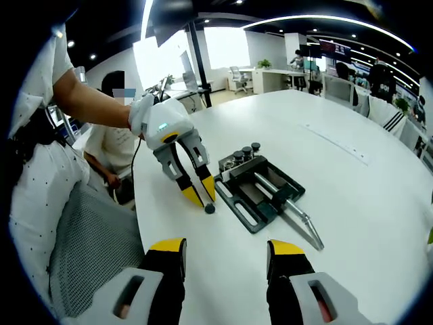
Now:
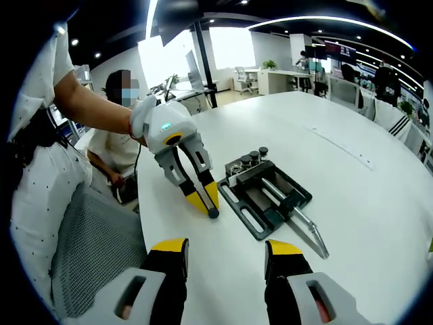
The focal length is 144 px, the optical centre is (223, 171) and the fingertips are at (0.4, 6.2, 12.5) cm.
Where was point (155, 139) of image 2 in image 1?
[152, 138]
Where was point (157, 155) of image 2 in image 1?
[156, 151]
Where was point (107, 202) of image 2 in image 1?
[105, 200]
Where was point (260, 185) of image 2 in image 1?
[253, 179]
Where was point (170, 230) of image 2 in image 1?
[167, 226]
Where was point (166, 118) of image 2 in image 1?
[163, 117]
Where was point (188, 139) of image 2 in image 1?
[185, 136]
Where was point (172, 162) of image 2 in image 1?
[169, 157]
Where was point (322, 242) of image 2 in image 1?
[316, 233]
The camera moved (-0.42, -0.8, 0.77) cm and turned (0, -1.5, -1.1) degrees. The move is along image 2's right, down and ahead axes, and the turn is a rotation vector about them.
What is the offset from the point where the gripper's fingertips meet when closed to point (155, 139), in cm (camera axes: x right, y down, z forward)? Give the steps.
Match in image 1: (152, 138)
Lens distortion: too large to triangulate
Depth by eye ≈ 16.2 cm
Right of the camera ≈ -8.4 cm
Down from the camera ≈ -4.0 cm
From the fingertips = (right, down, depth) - fingertips = (-8.4, -4.0, 16.2) - (0.4, 6.2, 12.5) = (-8.8, -10.2, 3.7) cm
If I closed now, would that point be between the fingertips? no
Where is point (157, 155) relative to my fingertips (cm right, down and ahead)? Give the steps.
Match in image 1: (156, 151)
Lens distortion: small
Without the rotation = (156, 151) rotated by (0, 1.5, 1.1) degrees = (161, 150)
Shift in y = 150 - 155 = -5 px, too small to triangulate
Depth by eye ≈ 21.7 cm
Right of the camera ≈ -10.6 cm
Down from the camera ≈ -2.7 cm
From the fingertips = (right, down, depth) - fingertips = (-10.6, -2.7, 21.7) - (0.4, 6.2, 12.5) = (-11.0, -8.9, 9.2) cm
If I closed now, would that point be between the fingertips? no
